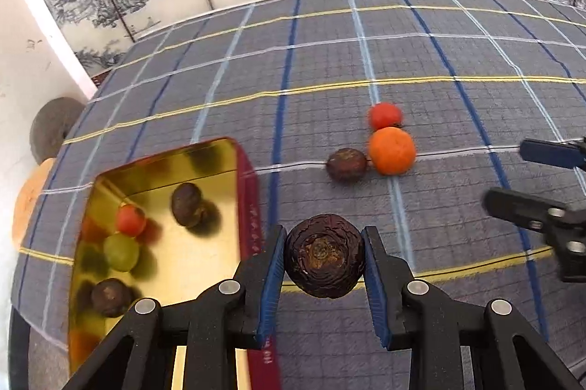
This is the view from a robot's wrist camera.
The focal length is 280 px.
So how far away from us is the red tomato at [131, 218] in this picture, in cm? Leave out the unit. 22.9
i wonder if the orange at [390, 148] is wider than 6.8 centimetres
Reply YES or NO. NO
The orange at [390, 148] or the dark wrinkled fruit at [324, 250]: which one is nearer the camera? dark wrinkled fruit
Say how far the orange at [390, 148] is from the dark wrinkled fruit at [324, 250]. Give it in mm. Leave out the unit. 145
